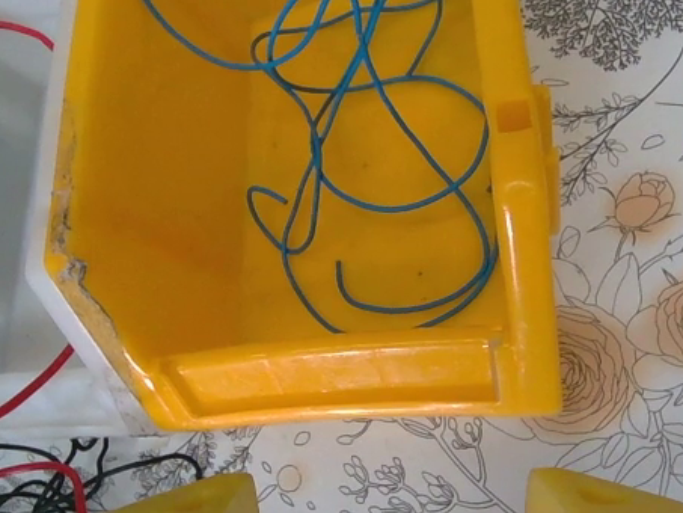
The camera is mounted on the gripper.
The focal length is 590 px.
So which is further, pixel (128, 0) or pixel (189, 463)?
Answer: pixel (189, 463)
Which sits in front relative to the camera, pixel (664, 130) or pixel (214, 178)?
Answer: pixel (664, 130)
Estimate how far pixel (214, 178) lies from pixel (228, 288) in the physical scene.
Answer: roughly 39 mm
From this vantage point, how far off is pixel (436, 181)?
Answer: roughly 200 mm
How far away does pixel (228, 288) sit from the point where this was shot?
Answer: roughly 211 mm
